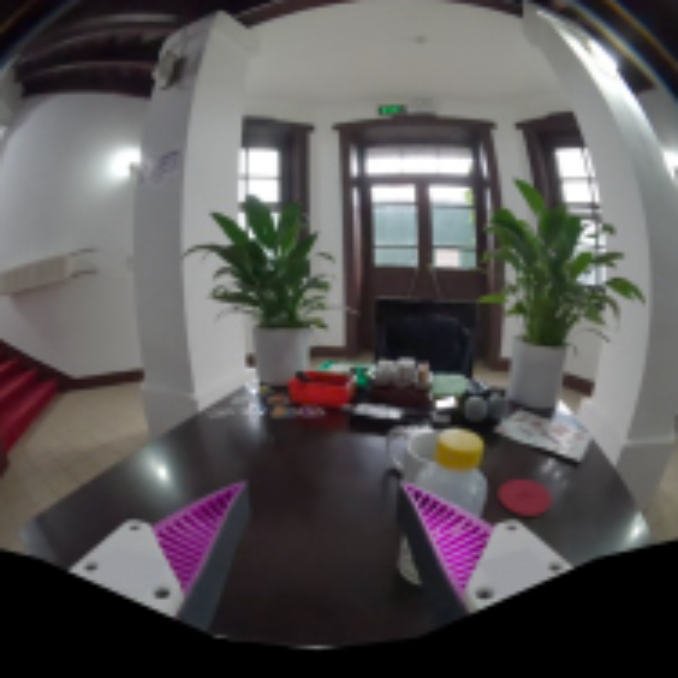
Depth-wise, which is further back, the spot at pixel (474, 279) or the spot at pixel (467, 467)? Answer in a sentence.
When the spot at pixel (474, 279) and the spot at pixel (467, 467) are compared by camera distance, the farther is the spot at pixel (474, 279).
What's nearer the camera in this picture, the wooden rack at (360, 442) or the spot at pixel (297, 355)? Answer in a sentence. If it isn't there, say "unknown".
unknown
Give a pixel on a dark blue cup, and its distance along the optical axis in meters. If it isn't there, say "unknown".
unknown
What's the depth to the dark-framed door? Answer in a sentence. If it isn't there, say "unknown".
The z-distance from the camera to the dark-framed door is 3.6 meters.
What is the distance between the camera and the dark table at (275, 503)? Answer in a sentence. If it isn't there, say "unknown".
Relative to the camera, the dark table at (275, 503) sits at a depth of 0.4 meters.
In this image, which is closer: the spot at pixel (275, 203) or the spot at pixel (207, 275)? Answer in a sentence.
Depth-wise, of the spot at pixel (275, 203) and the spot at pixel (207, 275), the nearer is the spot at pixel (207, 275).
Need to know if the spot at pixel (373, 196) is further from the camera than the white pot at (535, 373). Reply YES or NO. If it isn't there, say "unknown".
YES
